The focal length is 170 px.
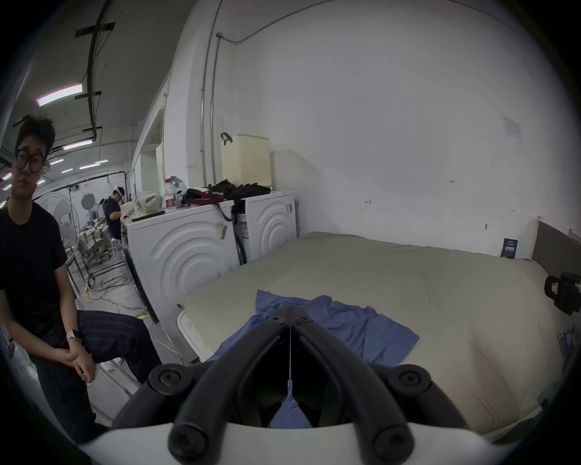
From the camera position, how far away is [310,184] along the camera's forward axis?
1.45 metres

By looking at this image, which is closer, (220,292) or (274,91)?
(220,292)

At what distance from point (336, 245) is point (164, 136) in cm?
251.0

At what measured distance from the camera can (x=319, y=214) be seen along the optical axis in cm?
148.1

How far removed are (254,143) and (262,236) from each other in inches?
30.96

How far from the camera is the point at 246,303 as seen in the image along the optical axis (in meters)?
0.58

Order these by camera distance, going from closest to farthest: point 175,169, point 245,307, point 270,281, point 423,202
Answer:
point 245,307
point 270,281
point 423,202
point 175,169

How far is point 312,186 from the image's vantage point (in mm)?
1448

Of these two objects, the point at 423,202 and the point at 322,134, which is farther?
the point at 322,134

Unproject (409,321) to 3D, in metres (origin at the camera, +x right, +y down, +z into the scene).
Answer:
(0.370, 0.276, 0.405)

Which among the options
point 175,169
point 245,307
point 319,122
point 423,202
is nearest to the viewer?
point 245,307

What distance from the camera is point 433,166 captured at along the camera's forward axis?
0.85m

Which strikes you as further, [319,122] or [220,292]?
[319,122]

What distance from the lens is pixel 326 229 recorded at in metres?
1.48

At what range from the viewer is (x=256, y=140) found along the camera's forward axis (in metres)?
1.29

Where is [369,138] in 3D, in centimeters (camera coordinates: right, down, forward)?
(58.4, -70.2, 106.8)

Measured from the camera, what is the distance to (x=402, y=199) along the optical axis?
3.458 feet

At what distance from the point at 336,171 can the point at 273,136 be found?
0.76m

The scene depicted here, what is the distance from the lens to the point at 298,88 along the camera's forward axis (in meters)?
1.23

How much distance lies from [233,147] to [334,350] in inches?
55.77

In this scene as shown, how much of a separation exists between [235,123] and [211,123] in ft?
1.15

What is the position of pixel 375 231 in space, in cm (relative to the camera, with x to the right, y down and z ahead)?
(65.6, -1.5, 122.9)

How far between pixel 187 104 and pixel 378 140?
1815 millimetres
